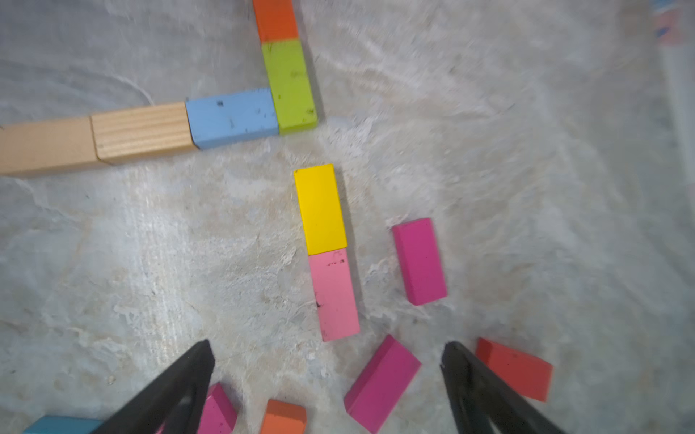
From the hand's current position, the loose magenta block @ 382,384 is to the right.
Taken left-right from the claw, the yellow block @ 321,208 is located 10 millimeters left.
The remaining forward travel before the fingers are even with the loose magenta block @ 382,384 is 45 millimeters.
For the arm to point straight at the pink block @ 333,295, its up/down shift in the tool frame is 39 millimeters down.
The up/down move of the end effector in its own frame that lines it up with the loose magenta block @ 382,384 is 93 millimeters down.
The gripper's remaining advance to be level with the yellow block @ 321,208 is 101 millimeters.
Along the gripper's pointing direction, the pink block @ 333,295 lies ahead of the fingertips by 72 millimeters.
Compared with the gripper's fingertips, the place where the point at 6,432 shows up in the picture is lower.
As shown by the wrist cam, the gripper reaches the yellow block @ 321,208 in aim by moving up.
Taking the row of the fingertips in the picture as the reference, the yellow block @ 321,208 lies above it.
